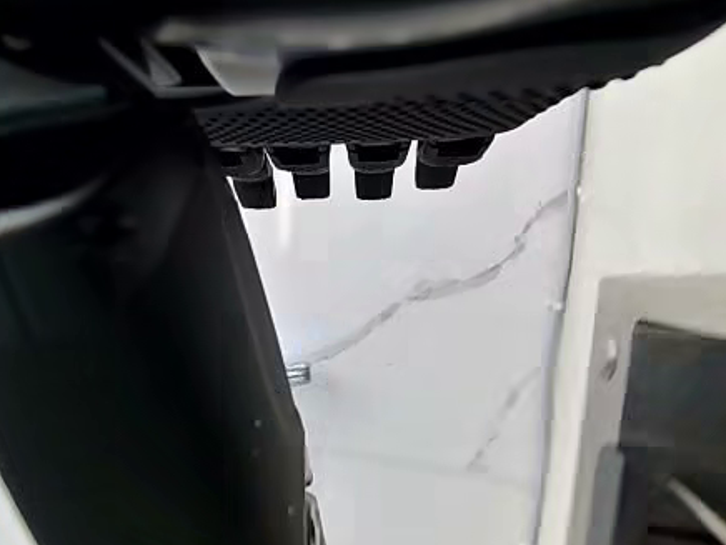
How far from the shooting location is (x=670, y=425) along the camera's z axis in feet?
0.930

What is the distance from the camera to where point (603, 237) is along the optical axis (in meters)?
0.390

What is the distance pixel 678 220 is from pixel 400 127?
0.792 feet

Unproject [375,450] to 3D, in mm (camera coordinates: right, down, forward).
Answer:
(13, 174, 482)

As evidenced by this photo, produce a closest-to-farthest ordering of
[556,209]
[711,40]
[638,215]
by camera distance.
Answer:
1. [711,40]
2. [638,215]
3. [556,209]

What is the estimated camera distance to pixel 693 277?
229 mm

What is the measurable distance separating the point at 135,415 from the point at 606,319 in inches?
13.47

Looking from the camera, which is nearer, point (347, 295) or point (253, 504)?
point (253, 504)

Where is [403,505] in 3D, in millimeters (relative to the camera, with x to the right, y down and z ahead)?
(40, 225, 477)

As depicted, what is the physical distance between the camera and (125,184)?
0.158ft

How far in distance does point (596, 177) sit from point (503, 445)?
0.247 meters

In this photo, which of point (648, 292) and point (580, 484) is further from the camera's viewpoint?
point (580, 484)

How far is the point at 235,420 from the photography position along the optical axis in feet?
0.206

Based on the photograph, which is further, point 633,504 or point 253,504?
point 633,504

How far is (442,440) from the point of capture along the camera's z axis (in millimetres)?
472

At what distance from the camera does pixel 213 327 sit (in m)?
0.059

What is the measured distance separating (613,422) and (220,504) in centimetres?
30.2

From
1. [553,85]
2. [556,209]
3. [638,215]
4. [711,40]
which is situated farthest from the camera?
[556,209]

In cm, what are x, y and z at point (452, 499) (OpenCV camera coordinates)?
(8.4, 21.4, 46.9)

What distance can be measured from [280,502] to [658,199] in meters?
0.292

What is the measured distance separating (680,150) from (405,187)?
0.245 m

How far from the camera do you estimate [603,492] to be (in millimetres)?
301

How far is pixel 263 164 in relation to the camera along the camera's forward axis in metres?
0.130
